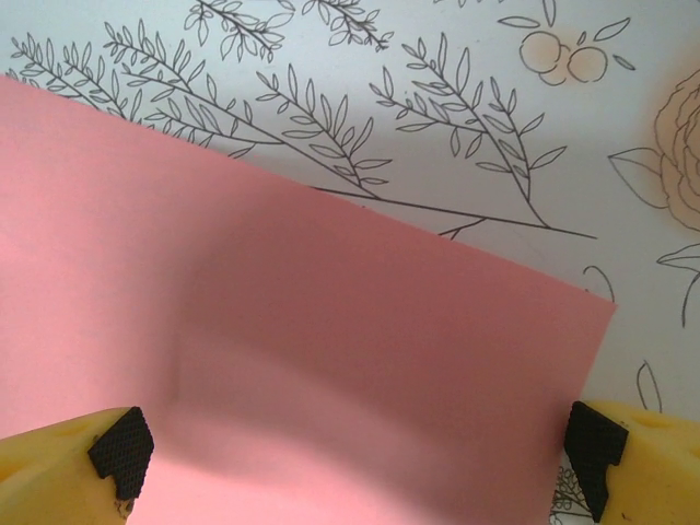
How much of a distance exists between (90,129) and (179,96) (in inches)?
1.05

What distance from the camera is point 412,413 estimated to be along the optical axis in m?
0.099

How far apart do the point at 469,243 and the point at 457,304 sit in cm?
1.4

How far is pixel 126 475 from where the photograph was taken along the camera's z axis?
86mm

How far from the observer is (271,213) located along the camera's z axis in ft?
0.342

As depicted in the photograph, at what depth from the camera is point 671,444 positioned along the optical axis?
0.070 meters

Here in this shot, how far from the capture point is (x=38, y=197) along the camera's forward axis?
114 mm

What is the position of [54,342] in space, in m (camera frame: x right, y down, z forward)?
(-0.080, 0.022, 0.113)

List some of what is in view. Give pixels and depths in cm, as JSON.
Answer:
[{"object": "flowered tablecloth", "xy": [458, 131], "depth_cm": 9.8}, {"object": "paper", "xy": [328, 372], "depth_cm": 10.2}]

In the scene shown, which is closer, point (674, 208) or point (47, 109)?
point (674, 208)

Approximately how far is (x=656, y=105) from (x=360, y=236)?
7.1cm

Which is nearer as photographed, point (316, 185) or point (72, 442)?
point (72, 442)

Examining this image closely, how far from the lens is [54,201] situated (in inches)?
4.45

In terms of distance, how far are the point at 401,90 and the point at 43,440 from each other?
0.101m

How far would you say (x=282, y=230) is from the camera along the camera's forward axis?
10.4 cm

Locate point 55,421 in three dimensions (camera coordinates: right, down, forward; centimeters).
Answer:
(-8.0, 4.3, 11.3)

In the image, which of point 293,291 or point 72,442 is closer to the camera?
point 72,442

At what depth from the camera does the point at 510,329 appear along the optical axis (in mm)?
96
